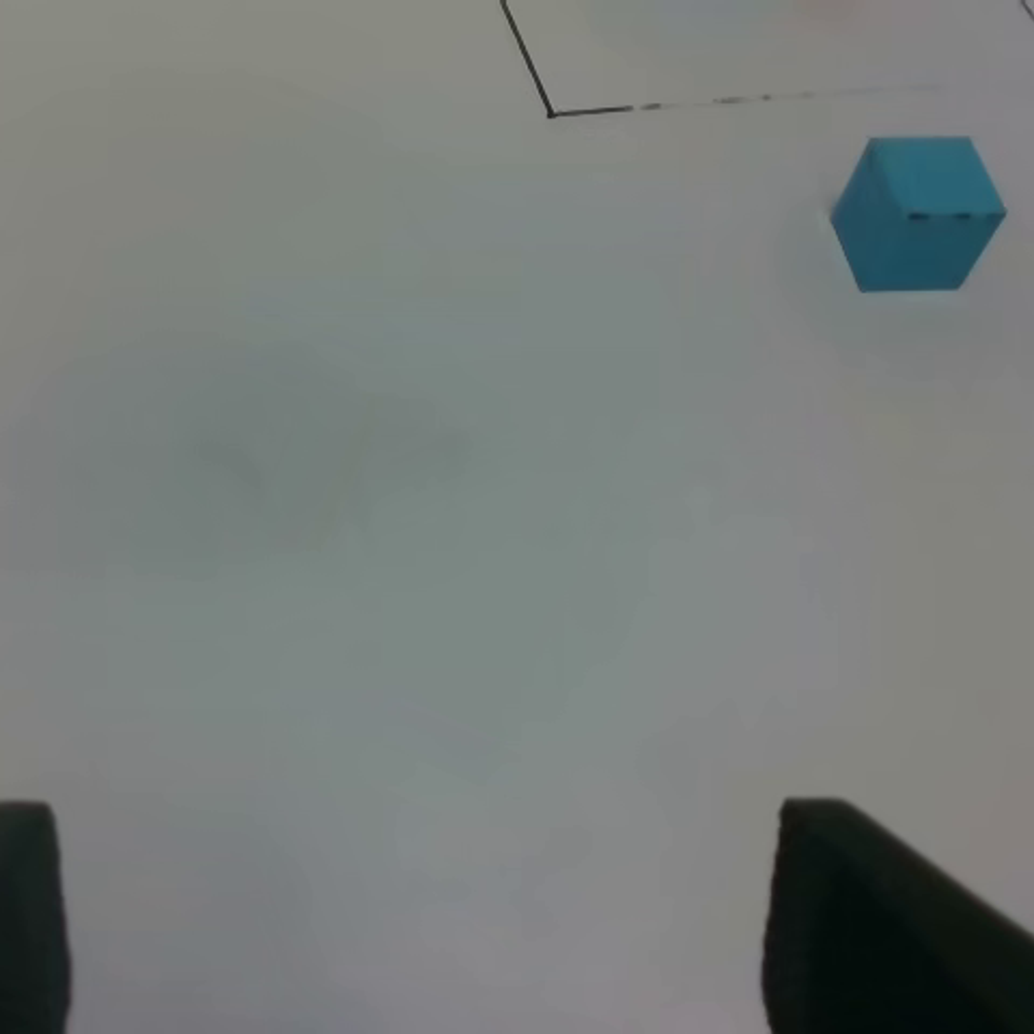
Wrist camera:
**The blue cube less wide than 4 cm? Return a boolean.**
false

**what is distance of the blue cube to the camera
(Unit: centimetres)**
45.6 cm

